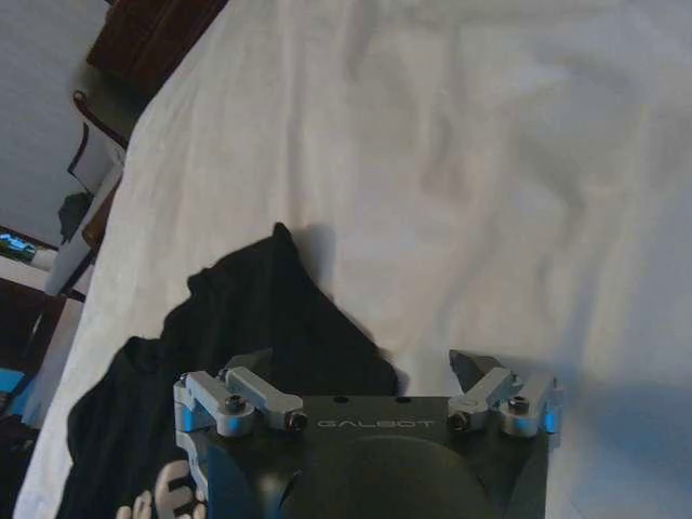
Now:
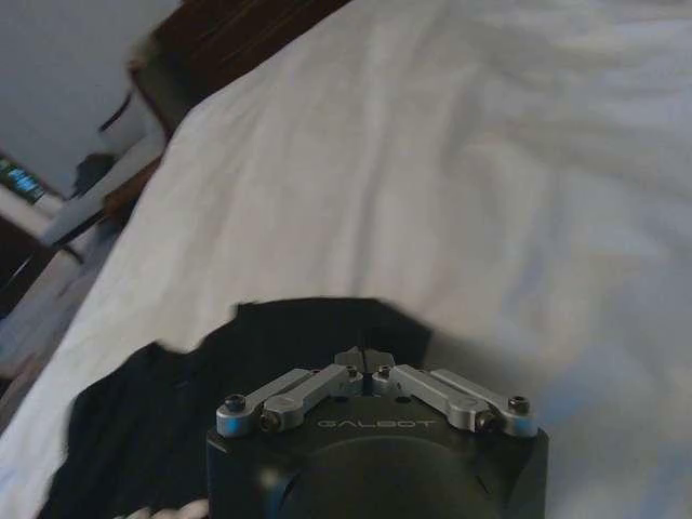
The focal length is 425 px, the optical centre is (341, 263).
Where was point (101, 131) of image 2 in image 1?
[70, 171]
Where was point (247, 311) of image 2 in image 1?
[200, 282]
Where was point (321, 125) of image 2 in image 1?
[245, 87]
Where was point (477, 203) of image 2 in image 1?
[384, 101]
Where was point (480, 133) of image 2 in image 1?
[378, 34]
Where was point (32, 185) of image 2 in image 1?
[24, 244]
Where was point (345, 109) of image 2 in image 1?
[263, 63]
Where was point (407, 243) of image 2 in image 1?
[329, 163]
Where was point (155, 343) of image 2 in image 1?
[132, 338]
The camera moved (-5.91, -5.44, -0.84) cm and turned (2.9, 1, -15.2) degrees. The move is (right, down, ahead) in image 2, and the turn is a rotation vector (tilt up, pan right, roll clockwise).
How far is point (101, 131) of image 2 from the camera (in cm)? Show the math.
In image 1: (70, 171)
Lens distortion: small
Without the rotation = (70, 171) rotated by (-2.9, -1, 15.2) degrees = (94, 124)
Parallax in x = 94 − 101 = -7 px, too small to triangulate
Depth by eye ≈ 350.4 cm
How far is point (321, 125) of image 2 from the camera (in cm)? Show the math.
In image 1: (245, 87)
Lens distortion: small
Without the rotation = (245, 87) rotated by (-2.9, -1, 15.2) degrees = (285, 92)
Parallax in x = 285 − 321 = -36 px
Pixels from centre = 285 − 341 = -56 px
Depth = (focal length × move right − pixels from centre × move ahead) ÷ parallax = (425 × (-5.91) − (-56) × (-0.84)) ÷ (-36) = (-2511.75 − 47.04) ÷ (-36) = -2558.79 ÷ (-36) = 71.1 cm
